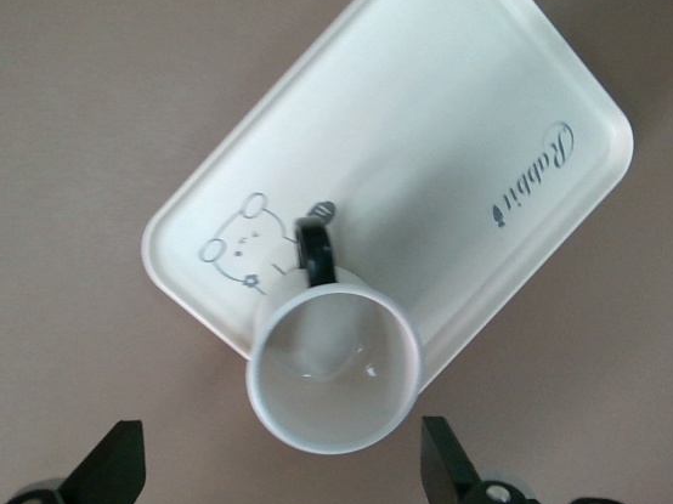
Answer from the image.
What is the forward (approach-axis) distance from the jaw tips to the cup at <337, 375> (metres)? 0.171
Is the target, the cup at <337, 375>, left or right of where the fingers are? right
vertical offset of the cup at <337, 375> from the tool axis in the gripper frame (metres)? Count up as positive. -0.042
